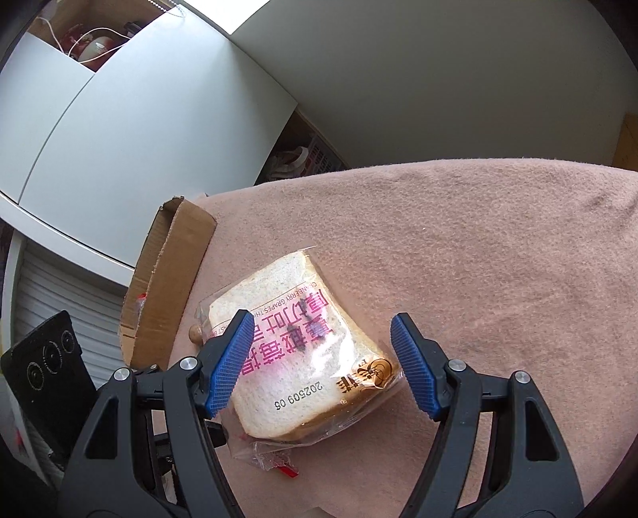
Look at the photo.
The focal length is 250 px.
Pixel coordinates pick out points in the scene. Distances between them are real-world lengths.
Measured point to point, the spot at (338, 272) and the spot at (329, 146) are 77 centimetres apart.
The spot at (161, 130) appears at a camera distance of 40 centimetres.
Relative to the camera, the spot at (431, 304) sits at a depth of 12 centimetres.
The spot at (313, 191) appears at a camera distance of 22 centimetres.
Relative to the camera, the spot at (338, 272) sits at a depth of 17 centimetres.
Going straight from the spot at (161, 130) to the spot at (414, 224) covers 54 centimetres.
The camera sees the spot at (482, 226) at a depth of 12 centimetres.
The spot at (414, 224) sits 15 centimetres from the camera.
